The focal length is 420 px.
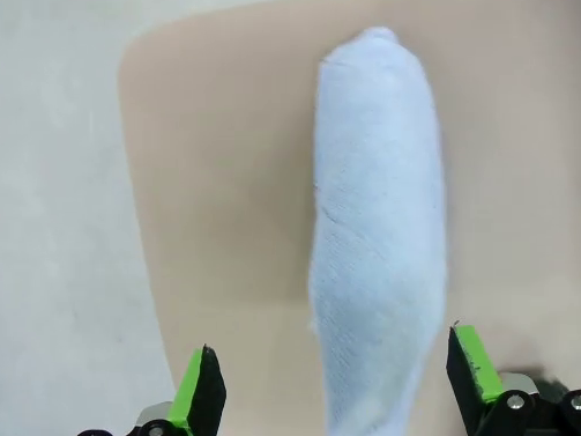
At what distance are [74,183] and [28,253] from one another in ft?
1.224

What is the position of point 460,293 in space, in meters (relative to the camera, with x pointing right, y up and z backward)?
(0.132, -0.058, -0.303)

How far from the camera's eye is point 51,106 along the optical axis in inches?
48.21

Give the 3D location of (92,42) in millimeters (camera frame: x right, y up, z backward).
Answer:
(-631, 566, -1162)

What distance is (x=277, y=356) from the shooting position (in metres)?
0.334

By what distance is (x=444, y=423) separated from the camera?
0.328 m

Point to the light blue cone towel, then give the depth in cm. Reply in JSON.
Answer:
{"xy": [375, 236], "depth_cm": 23.2}

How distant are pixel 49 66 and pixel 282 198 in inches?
51.48

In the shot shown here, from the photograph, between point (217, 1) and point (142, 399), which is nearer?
point (217, 1)

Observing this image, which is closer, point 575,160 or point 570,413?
point 570,413

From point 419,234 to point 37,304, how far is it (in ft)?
5.246

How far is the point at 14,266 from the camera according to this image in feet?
4.514

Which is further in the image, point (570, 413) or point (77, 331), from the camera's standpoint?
point (77, 331)

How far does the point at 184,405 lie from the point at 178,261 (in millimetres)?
232

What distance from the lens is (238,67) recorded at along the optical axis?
29.3cm

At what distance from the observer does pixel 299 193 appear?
30.5cm

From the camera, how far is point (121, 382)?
1.405 meters

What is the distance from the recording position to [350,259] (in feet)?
0.769
